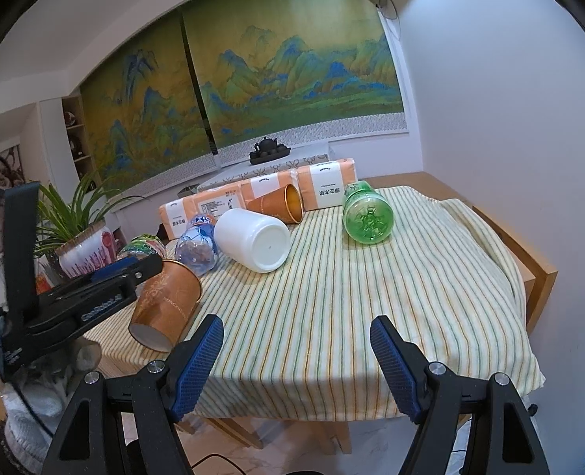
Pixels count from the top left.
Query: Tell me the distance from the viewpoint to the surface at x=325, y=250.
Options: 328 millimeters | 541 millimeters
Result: 328 millimeters
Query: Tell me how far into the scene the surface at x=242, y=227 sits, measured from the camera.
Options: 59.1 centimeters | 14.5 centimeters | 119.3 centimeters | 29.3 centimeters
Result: 29.3 centimeters
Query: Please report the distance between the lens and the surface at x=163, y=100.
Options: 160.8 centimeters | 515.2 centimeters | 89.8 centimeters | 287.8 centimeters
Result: 160.8 centimeters
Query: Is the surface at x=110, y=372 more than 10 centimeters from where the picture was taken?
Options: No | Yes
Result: Yes
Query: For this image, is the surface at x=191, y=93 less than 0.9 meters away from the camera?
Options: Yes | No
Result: No
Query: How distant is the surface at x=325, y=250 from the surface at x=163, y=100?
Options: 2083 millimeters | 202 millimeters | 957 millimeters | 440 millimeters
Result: 2083 millimeters
